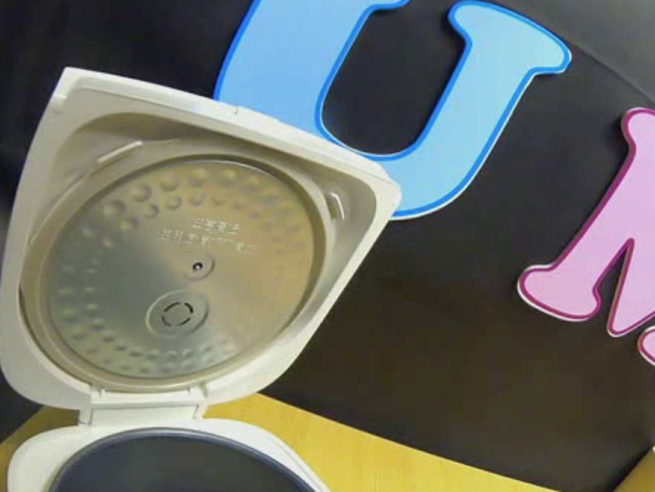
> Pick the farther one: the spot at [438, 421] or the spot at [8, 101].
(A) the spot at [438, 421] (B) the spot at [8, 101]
(A) the spot at [438, 421]
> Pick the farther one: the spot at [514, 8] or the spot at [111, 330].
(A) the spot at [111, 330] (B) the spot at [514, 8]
(B) the spot at [514, 8]
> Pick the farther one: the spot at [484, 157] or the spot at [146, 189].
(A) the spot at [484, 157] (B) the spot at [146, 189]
(A) the spot at [484, 157]
